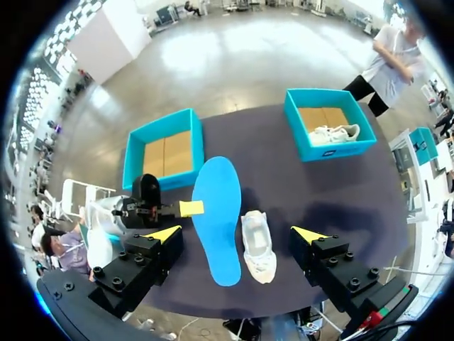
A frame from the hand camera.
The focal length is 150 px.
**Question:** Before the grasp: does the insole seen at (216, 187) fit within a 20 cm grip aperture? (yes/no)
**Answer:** Yes.

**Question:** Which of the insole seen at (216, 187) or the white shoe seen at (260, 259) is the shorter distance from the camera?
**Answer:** insole

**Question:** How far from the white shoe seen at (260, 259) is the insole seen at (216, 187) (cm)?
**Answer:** 31.4

